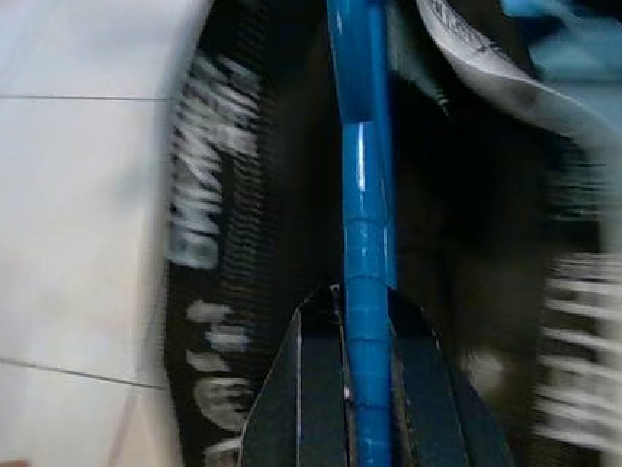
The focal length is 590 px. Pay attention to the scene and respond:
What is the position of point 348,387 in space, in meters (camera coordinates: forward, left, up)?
(0.075, -0.005, -0.020)

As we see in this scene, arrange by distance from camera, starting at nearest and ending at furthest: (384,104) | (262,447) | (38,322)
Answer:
(262,447) < (384,104) < (38,322)

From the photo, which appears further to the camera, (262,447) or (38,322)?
(38,322)

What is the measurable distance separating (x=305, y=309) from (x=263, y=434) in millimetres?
23

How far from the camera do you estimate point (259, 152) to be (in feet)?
0.475

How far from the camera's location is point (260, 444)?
0.230ft

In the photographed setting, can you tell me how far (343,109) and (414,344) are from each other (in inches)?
1.66

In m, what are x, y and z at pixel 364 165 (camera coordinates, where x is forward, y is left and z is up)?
(0.095, -0.009, 0.011)

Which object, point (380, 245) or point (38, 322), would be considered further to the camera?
point (38, 322)

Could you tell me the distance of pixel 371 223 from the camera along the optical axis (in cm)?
8.9

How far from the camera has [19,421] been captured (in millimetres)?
846

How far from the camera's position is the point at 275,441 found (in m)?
0.070

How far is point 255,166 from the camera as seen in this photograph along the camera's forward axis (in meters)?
0.145

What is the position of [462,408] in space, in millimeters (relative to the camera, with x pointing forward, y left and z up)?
(74, -19, -22)

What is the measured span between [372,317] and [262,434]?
22 millimetres

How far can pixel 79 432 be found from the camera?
2.717ft

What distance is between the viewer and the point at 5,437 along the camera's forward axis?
83.9 centimetres

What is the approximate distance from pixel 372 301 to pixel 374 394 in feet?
0.044

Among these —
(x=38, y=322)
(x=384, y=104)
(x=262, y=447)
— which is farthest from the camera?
(x=38, y=322)

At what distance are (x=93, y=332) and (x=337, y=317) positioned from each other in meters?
0.879

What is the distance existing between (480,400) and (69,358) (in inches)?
35.56

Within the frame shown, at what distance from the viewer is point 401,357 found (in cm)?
7.9

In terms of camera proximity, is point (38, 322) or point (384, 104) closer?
point (384, 104)
